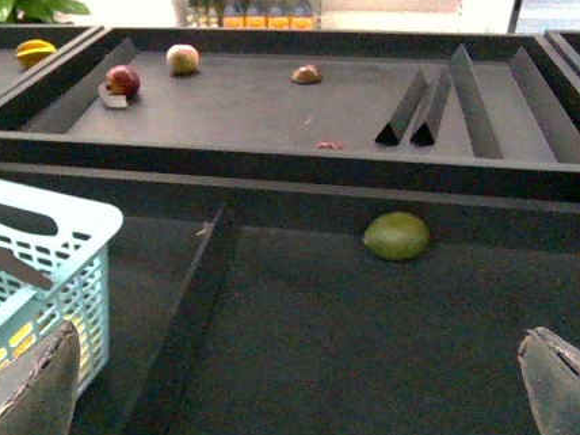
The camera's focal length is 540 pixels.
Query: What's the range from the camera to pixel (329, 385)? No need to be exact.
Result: 598 mm
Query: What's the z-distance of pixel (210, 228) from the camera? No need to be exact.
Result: 730 mm
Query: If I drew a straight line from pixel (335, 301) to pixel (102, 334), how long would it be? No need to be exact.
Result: 300 mm
